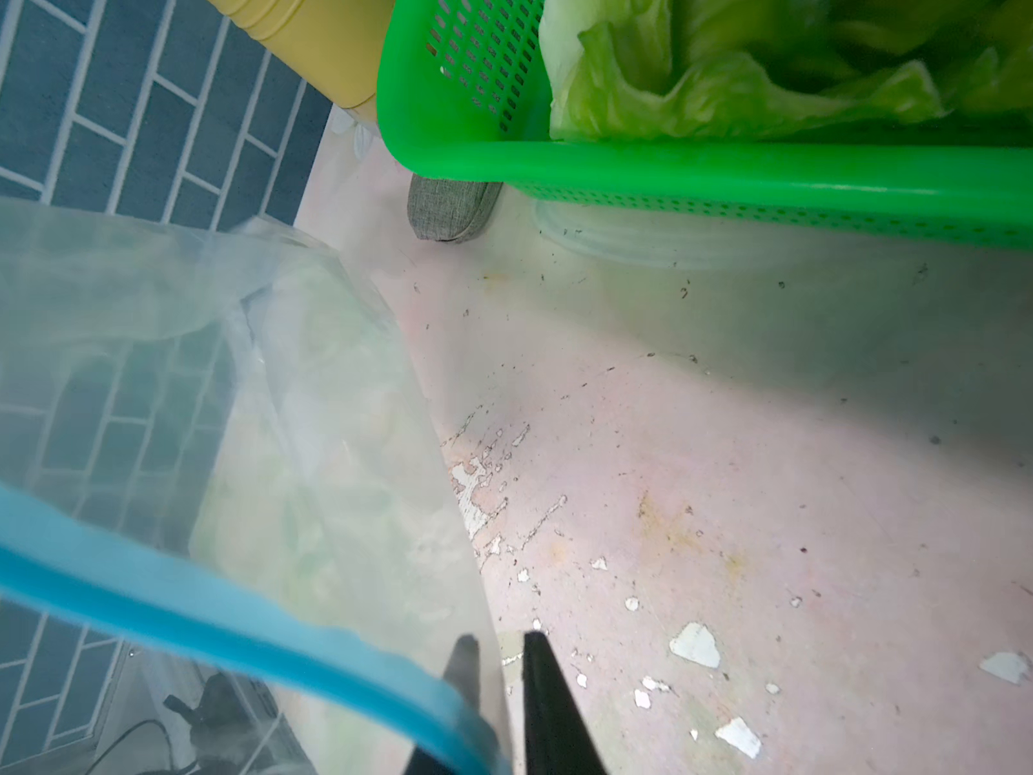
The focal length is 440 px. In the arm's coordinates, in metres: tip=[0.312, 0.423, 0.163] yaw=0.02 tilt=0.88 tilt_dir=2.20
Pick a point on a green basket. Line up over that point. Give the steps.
Green basket: pixel (920, 181)
Where the gripper would land: (666, 572)
Gap right in the picture: about 0.091 m
Gap up in the picture: about 0.100 m
Picture right, in the arm's axes = (cos(yaw), sin(yaw)) = (cos(0.02), sin(0.02)) = (1.000, 0.020)
Picture up, in the arm's axes = (-sin(yaw), cos(yaw)) = (-0.020, 1.000)
Move = gap right * picture right + gap up * picture up = 0.091 * (1.000, 0.020) + 0.100 * (-0.020, 1.000) = (0.089, 0.102) m
Goal = tip + move = (0.312, 0.423) + (0.089, 0.102) = (0.401, 0.525) m
Distance to move = sqrt(0.089^2 + 0.102^2) = 0.135 m
Lined up before moving (within 0.02 m)? 0.135 >= 0.02, so no
